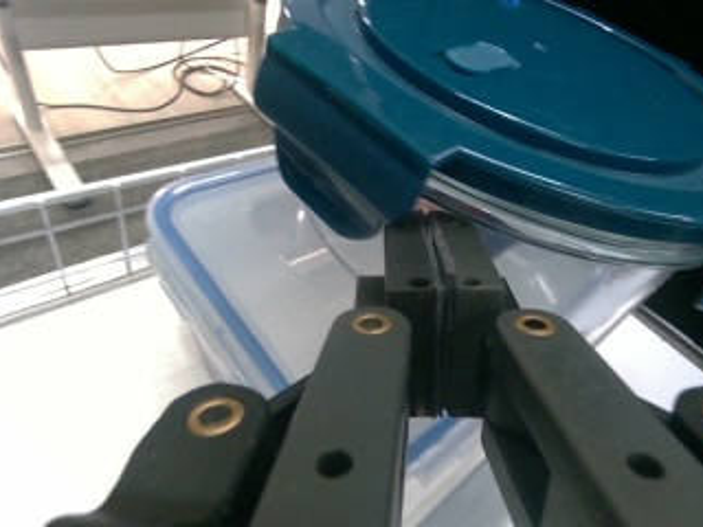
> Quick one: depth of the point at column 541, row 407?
0.058 meters
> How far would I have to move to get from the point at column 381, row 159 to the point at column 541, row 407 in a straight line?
0.065 meters
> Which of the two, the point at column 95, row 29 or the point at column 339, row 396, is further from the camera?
The point at column 95, row 29
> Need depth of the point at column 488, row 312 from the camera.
0.085 meters
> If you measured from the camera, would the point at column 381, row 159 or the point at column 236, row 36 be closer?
The point at column 381, row 159
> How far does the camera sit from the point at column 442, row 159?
0.101 meters
